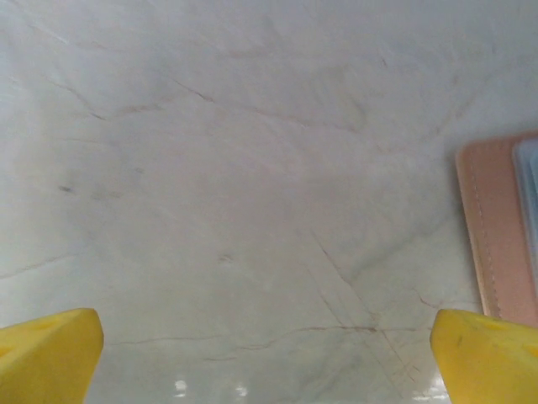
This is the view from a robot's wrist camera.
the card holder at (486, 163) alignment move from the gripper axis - 74 millimetres to the right, 36 millimetres up
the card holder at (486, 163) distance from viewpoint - 110 millimetres
